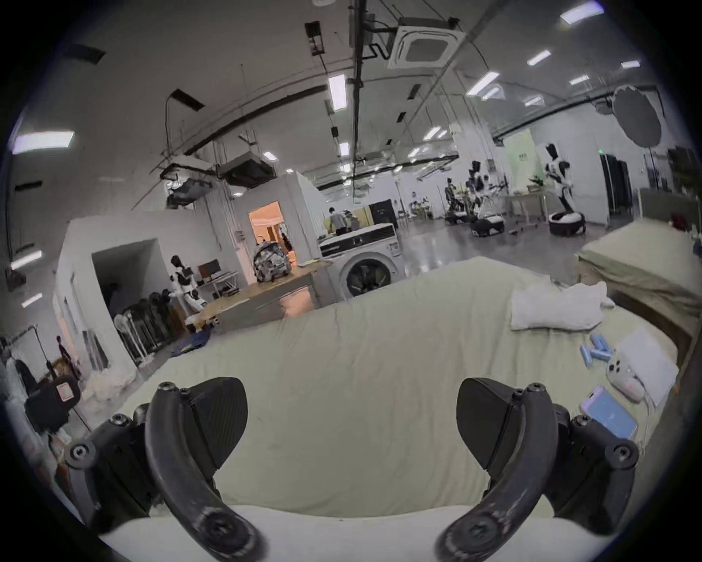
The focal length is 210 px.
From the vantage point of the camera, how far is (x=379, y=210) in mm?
7554

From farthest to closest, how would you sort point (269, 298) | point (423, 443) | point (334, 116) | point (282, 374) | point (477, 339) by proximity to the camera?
point (334, 116) → point (269, 298) → point (282, 374) → point (477, 339) → point (423, 443)

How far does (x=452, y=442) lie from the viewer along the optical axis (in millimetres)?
263

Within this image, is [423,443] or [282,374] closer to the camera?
[423,443]

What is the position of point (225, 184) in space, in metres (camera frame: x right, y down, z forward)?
(-4.113, -3.178, 5.541)

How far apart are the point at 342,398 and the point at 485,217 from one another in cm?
444.3

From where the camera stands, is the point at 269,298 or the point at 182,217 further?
the point at 182,217

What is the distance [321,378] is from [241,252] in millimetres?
6527

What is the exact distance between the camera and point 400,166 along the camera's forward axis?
708.1 centimetres

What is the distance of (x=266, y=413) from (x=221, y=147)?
7.615 metres

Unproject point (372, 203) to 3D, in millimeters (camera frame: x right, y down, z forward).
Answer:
(814, -2924, 7506)

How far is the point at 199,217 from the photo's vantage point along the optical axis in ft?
16.934

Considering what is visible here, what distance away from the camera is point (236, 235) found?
19.253ft

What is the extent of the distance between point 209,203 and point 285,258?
6.007 m

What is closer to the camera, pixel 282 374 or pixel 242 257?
pixel 282 374

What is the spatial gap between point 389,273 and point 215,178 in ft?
20.974

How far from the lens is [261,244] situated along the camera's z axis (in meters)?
1.434

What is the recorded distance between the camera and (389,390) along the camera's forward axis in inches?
17.33

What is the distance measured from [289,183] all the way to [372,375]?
6.665m

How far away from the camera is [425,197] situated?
23.554 feet

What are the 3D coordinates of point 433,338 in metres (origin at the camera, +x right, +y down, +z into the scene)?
(0.239, 0.167, 0.558)

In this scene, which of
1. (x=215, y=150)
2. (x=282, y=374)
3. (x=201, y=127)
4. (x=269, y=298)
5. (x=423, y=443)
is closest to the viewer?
(x=423, y=443)

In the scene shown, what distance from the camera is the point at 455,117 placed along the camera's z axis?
180.44 inches
